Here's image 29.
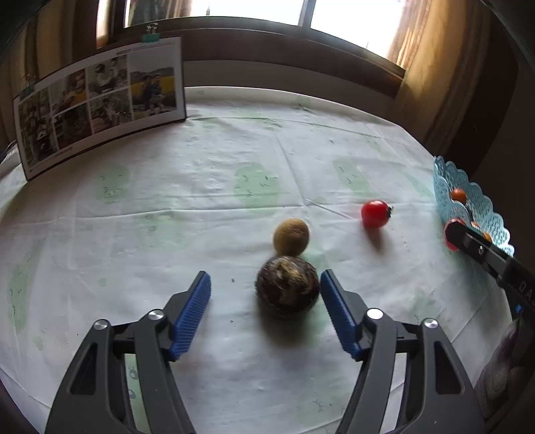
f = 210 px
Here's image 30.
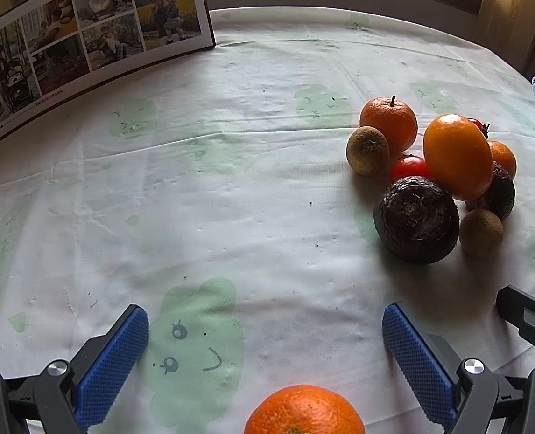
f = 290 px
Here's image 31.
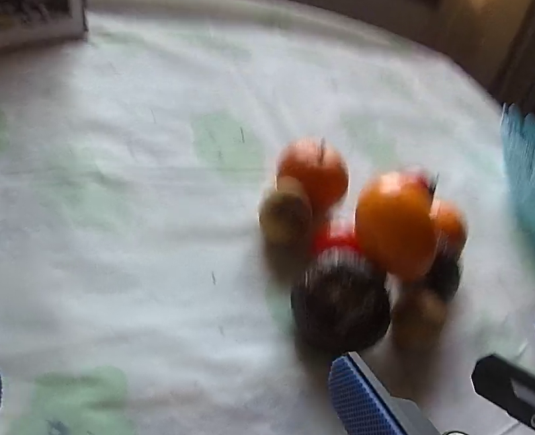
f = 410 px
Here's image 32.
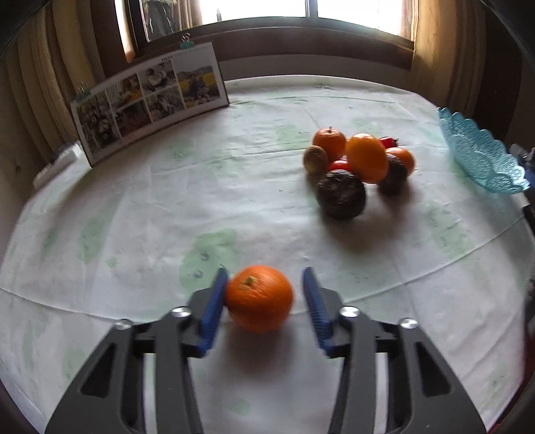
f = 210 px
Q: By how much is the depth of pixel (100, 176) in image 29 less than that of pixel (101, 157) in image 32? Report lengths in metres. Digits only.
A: 0.104
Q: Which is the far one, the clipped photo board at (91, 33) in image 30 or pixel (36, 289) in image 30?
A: clipped photo board at (91, 33) in image 30
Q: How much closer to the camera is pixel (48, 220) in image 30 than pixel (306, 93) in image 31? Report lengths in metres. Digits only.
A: 0.190
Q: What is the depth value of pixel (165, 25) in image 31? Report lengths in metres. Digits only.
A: 0.361
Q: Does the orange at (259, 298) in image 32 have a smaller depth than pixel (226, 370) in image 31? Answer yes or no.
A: Yes
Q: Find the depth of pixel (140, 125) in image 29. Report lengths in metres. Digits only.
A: 0.236
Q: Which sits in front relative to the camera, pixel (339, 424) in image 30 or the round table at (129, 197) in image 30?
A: pixel (339, 424) in image 30
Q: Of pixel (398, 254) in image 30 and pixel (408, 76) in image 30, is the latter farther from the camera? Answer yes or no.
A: Yes
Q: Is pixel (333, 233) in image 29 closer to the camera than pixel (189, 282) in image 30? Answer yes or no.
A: No
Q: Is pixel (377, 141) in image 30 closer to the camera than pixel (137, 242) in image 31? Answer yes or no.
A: Yes
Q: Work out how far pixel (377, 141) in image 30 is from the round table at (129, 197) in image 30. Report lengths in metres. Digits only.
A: 0.145
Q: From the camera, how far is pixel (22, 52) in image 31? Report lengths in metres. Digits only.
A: 0.265
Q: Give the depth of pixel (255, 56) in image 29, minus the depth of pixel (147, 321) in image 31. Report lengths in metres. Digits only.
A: 0.354
